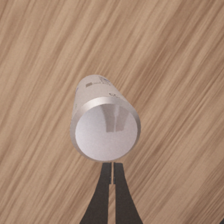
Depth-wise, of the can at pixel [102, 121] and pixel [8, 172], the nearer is the can at pixel [102, 121].
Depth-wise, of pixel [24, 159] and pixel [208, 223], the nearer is pixel [24, 159].
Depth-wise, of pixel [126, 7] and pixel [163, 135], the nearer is pixel [126, 7].
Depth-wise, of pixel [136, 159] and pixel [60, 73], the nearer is pixel [60, 73].
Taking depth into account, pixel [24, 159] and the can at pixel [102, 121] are 199 mm apart.
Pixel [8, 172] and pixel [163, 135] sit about 242 mm from each other.
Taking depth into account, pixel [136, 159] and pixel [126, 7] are 221 mm apart.
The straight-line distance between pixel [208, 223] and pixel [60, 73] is 404 mm.
